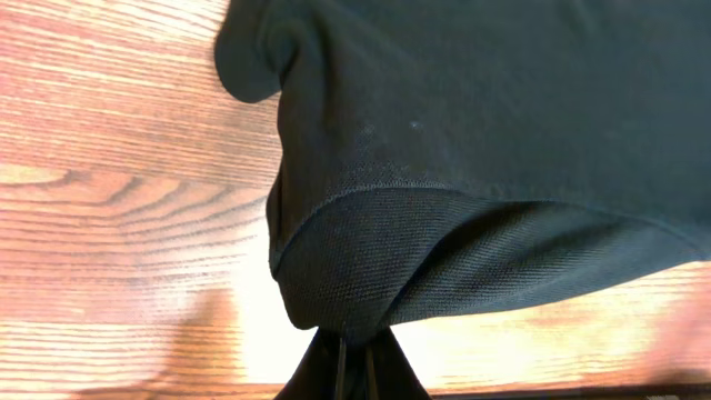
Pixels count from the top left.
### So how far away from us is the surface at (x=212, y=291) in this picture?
About 28.4 centimeters.

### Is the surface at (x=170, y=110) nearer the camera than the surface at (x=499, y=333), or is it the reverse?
The surface at (x=170, y=110), by the look of it.

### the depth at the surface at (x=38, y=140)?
Estimated at 22.5 centimeters.

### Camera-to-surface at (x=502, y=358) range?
Looks like 37.3 centimeters.

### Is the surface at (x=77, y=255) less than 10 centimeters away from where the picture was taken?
No.

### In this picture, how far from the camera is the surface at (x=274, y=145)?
25.6 centimeters from the camera.

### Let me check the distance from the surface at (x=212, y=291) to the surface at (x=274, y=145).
roughly 12.8 centimeters

